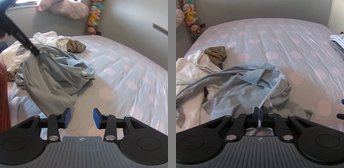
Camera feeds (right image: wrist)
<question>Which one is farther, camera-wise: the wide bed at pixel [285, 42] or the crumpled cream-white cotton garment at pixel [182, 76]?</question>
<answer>The wide bed.</answer>
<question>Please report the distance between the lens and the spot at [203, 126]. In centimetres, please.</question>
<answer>6.9 cm.</answer>
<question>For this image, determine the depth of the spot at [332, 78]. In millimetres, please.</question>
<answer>415 mm.</answer>
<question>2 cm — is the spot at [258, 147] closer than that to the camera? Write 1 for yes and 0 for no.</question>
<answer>0</answer>
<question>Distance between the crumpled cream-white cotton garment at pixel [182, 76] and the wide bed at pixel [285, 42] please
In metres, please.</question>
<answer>0.640 m.</answer>
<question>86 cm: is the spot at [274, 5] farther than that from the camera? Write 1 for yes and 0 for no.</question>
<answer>1</answer>
